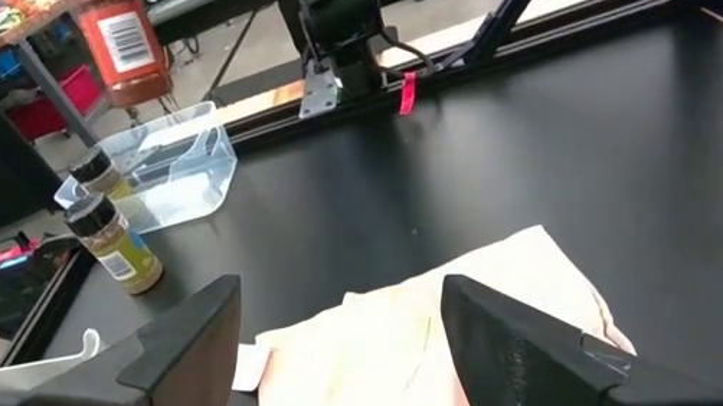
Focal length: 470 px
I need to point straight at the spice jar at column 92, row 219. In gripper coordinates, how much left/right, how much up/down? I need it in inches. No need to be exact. Left: 8 inches / down: 4 inches
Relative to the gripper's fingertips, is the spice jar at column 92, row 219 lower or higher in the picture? Higher
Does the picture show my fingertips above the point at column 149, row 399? Yes
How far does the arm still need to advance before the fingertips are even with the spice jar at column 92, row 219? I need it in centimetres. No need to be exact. ~30 centimetres
